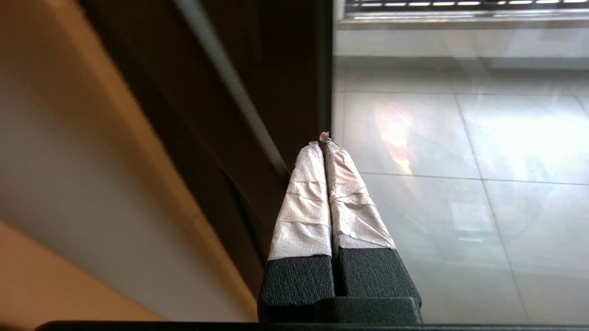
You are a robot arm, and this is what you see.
Looking at this photo, is the surface at (405, 81) farther from the camera than the surface at (428, 288)?
Options: No | Yes
Answer: Yes
So is the surface at (421, 90) further from the camera than 2.6 metres, would you say?
Options: No | Yes
Answer: No
Please report the distance between the lens and the surface at (531, 214).
Options: 6.67 metres | 3.77 metres | 1.21 metres | 2.14 metres
Answer: 1.21 metres
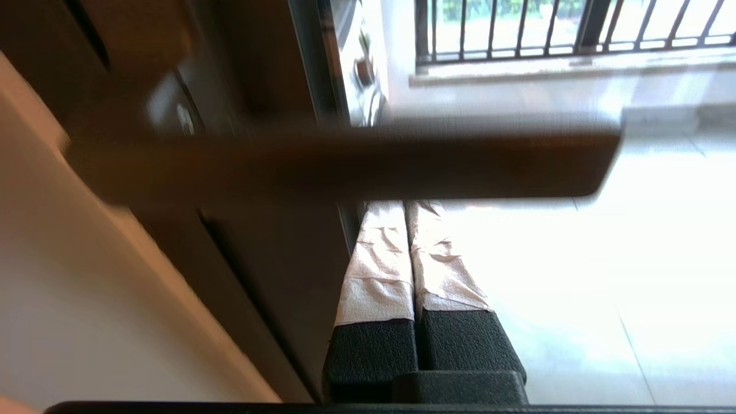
So is the surface at (711, 21) further from the camera than 0.78 metres, would you say?
Options: No | Yes
Answer: Yes
Please report the distance between the lens and the surface at (630, 167).
Options: 3.59 metres | 1.73 metres | 0.83 metres | 0.40 metres
Answer: 1.73 metres
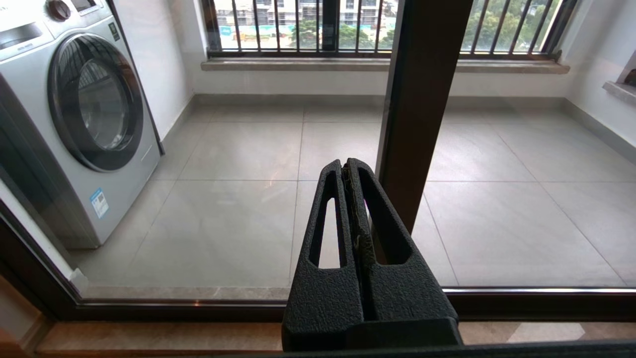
So is the dark upright stile near (422, 99) further from the camera than 0.3 metres, would you say?
Options: Yes | No
Answer: Yes
Please report the distance between the lens and the surface at (444, 77).
Options: 2.07 metres | 0.20 metres | 0.44 metres | 0.96 metres
Answer: 0.44 metres
